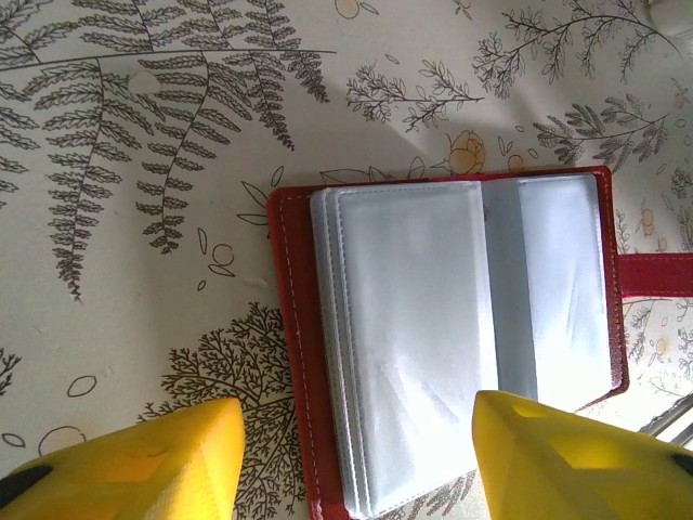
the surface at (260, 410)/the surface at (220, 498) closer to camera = surface at (220, 498)
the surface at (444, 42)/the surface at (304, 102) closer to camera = surface at (304, 102)
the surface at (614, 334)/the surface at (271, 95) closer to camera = surface at (271, 95)
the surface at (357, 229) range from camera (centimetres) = 11.6
